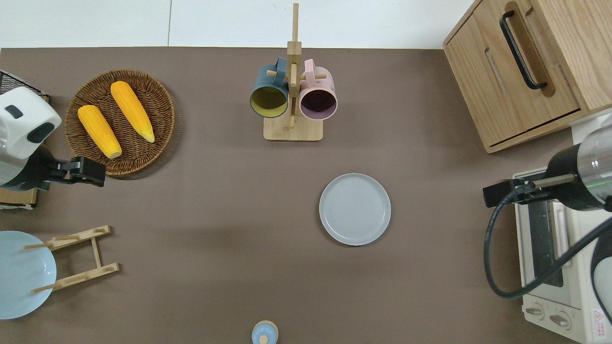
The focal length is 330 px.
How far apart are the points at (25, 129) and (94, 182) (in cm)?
16.1
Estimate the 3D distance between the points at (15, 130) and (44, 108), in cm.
4.0
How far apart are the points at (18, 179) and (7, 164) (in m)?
0.045
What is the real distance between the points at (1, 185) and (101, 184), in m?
0.156
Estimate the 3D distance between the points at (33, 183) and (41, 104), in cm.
11.2
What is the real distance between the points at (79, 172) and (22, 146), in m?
0.093
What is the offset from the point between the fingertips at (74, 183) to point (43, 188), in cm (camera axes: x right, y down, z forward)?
-4.0, 0.7, -1.7
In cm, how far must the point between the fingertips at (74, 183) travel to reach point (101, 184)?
5.0
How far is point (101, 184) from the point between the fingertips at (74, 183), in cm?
5.0
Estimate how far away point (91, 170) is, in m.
0.503
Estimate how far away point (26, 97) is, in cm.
40.5
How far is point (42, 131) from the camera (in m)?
0.405
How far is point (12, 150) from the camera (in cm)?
38.0
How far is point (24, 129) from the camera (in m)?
0.389
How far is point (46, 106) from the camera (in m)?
0.409
